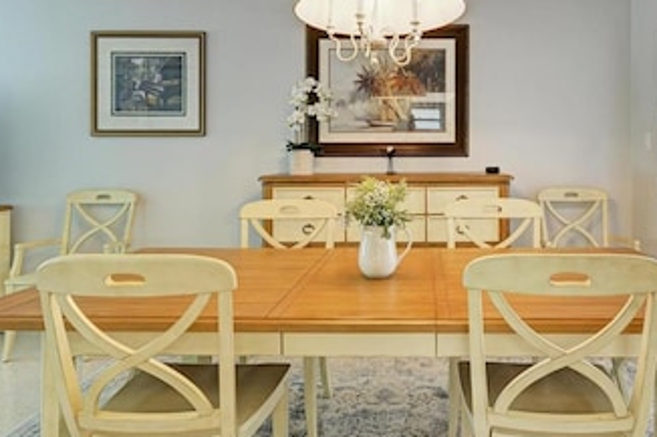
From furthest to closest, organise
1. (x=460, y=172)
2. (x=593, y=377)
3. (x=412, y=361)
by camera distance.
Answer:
(x=460, y=172), (x=412, y=361), (x=593, y=377)

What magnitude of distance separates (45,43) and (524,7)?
137 inches

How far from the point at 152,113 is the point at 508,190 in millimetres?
2585

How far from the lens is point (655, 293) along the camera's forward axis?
52.1 inches

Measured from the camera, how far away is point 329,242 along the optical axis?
269cm

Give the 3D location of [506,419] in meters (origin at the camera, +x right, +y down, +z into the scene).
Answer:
(0.47, 0.51, 1.50)

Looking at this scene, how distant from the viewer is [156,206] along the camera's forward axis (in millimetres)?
4119

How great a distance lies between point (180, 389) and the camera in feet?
5.03

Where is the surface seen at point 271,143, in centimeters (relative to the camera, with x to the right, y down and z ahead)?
(-41, -56, 401)

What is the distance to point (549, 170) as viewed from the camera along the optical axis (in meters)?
3.89

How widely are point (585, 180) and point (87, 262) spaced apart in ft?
11.5

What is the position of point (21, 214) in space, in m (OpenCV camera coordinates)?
(-2.21, -0.06, 4.17)

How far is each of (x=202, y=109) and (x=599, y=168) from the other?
2.89m

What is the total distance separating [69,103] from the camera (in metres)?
4.05

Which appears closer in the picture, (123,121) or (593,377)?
(593,377)

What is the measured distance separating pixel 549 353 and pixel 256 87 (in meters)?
3.05

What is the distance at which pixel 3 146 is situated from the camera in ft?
13.5

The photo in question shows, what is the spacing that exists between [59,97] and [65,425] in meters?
3.04

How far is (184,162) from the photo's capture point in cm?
407

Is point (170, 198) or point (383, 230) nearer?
point (383, 230)

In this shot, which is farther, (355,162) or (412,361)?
(355,162)

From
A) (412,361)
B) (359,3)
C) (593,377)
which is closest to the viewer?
(593,377)

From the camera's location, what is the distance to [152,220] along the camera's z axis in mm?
4127
